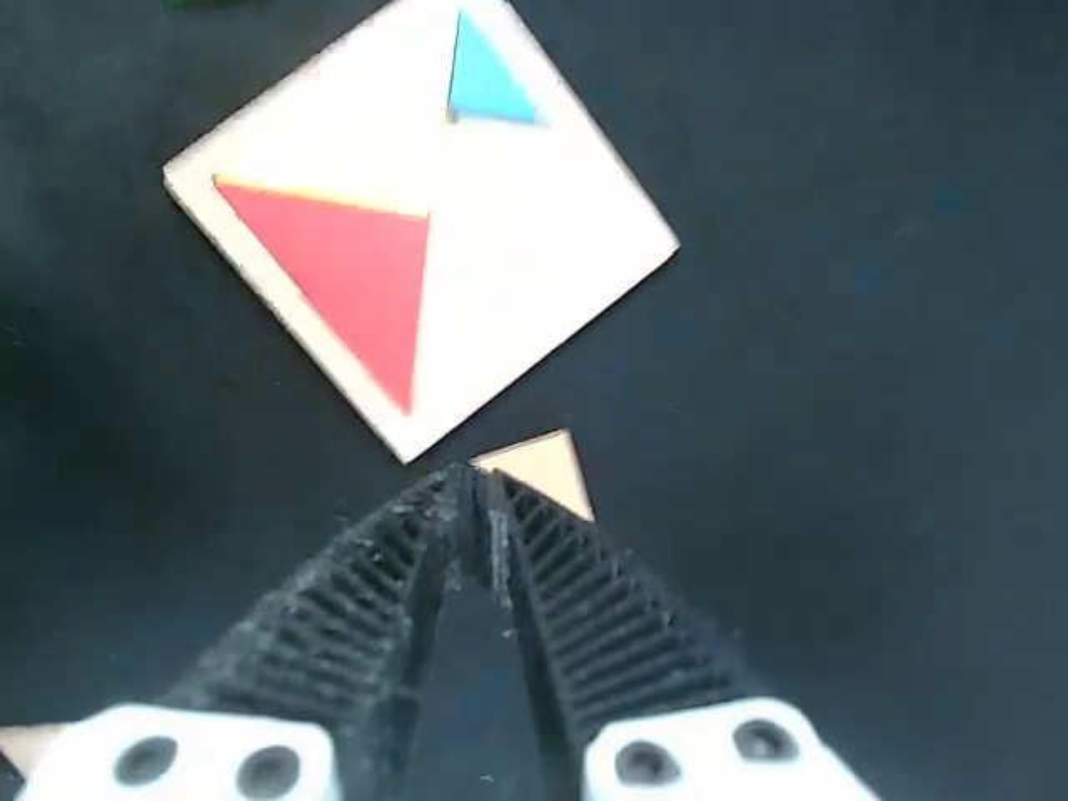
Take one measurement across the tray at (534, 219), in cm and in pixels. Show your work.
Physical size ≈ 12.2 cm
Edges: (309, 61), (543, 357)
Apparent size = √((543 − 309)² + (357 − 61)²) = 377 px
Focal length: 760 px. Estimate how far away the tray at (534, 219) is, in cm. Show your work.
Depth = focal length × physical size / apparent size = 760 × 12.2 / 377 = 24.6 cm
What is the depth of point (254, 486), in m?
0.25
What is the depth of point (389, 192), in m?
0.25
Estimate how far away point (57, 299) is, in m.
0.24
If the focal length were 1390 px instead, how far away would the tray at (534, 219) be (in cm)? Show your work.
Depth = focal length × physical size / apparent size = 1390 × 12.2 / 377 = 45.0 cm
